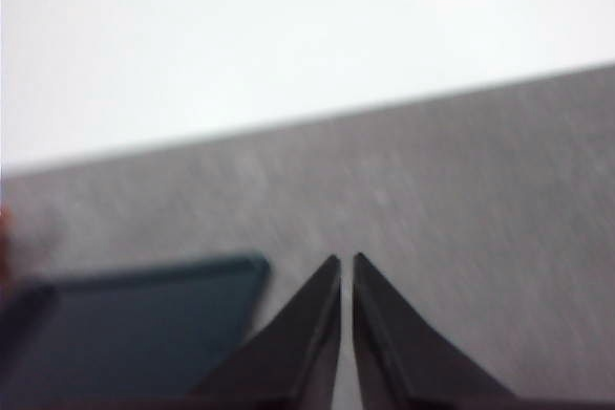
what's the forward distance to the black tray near (135, 327) from the fingertips along the approach axis
Tell me briefly.
About 20.1 centimeters along the axis.
Estimate the vertical offset, in the gripper's own frame, from the end-effector axis to the black tray near (135, 327). Answer in a sentence.
Shift 19.3 centimeters down to line up.
Is the black tray near (135, 327) on the left or right of the gripper as seen in the photo? Answer in a sentence.
Pretty sure it's left.
